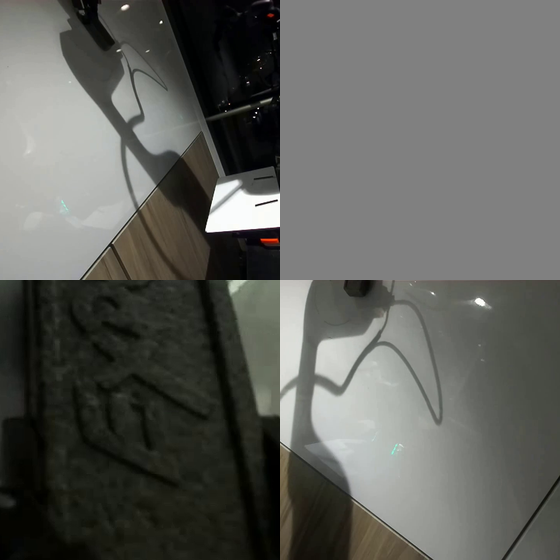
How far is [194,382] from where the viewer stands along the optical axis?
0.156 m

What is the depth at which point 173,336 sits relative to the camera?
0.161m

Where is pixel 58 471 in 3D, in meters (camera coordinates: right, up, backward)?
(-0.016, -0.010, -0.137)

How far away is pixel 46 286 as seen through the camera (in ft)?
0.518

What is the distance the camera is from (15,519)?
11.5 centimetres

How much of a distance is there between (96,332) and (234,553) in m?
0.054

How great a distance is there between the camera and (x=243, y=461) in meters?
0.146

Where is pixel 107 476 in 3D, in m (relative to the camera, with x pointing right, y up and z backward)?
(-0.007, -0.011, -0.140)

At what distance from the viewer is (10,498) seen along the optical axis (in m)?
0.122

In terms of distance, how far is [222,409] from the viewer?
0.154 m

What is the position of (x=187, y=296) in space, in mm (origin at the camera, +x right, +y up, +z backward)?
(10, 29, -167)

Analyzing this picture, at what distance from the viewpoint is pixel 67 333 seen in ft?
0.502

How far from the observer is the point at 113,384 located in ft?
0.492

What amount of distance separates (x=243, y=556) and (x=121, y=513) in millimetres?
24

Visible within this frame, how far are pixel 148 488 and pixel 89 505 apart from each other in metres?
0.013

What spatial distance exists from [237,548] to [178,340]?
0.158 feet
